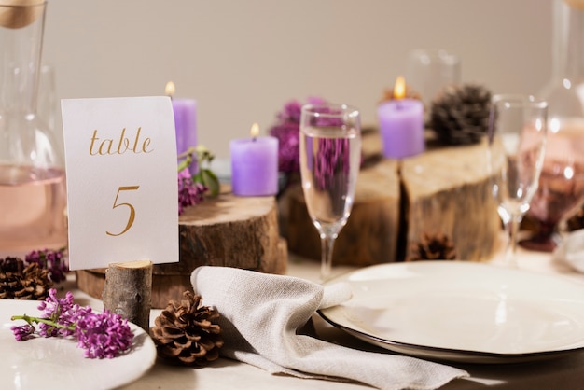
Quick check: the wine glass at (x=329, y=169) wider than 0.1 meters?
no
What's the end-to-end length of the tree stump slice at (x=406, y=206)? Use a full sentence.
From one end to the other, the tree stump slice at (x=406, y=206) is roughly 0.24 meters.
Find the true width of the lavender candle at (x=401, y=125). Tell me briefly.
The width of the lavender candle at (x=401, y=125) is 0.05 meters.
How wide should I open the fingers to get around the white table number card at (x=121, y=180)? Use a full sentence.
In reality, the white table number card at (x=121, y=180) is 0.09 meters wide.
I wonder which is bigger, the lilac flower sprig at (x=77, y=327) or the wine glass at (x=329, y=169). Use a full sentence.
Measured along its longest side, the larger of the lilac flower sprig at (x=77, y=327) and the wine glass at (x=329, y=169) is the wine glass.
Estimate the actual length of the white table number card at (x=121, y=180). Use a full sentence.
Lengthwise, the white table number card at (x=121, y=180) comes in at around 0.14 meters.
